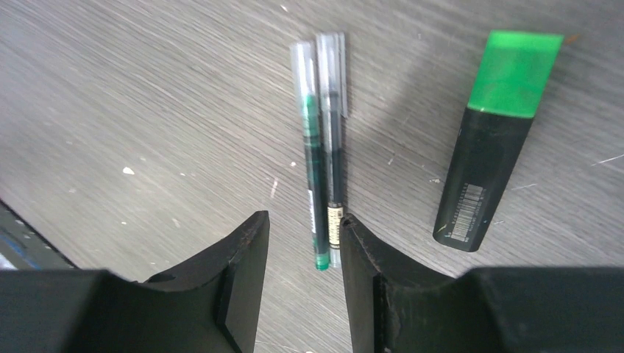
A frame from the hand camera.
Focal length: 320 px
The depth of point 358,162 is 7.4 inches.
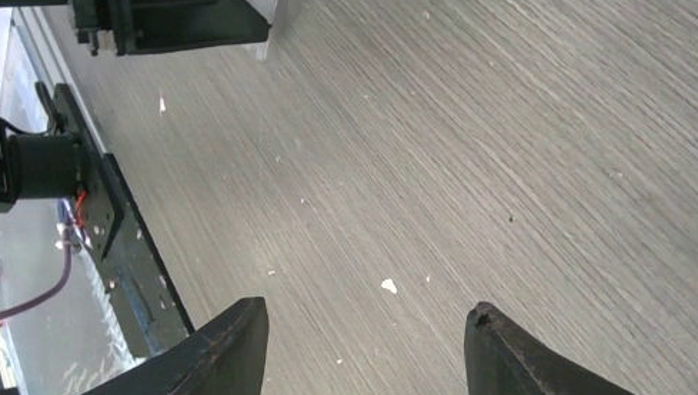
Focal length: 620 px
The depth of point 67,340 is 28.0 inches.
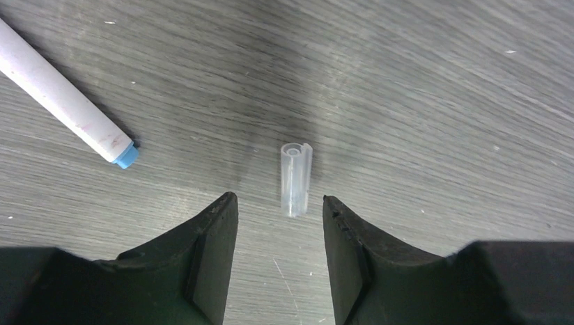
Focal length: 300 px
The depth of point 80,201 is 5.8 inches.
